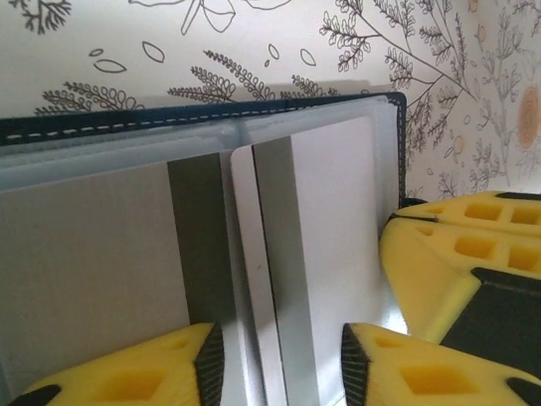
1. What is the depth value of the wallet near [73, 130]?
Roughly 0.076 m from the viewpoint.
2. In terms of depth, which comes first from the camera: the striped card near [311, 258] or the surface at [7, 246]?
Pretty sure it's the surface at [7, 246].
3. Would you say the surface at [164, 20] lies more than 0.1 m from where the camera is?
Nope
4. For this image, is the camera closer to the surface at [190, 186] or not, when compared with the surface at [332, 262]?
Yep
5. From the surface at [456, 300], how far is the wallet near [73, 130]?
I get 0.098 m.
6. need distance the surface at [297, 67] to the striped card near [311, 258]
Around 0.056 m.
7. So how far away from us is the surface at [456, 300] in this picture?
I'd say 0.099 m.
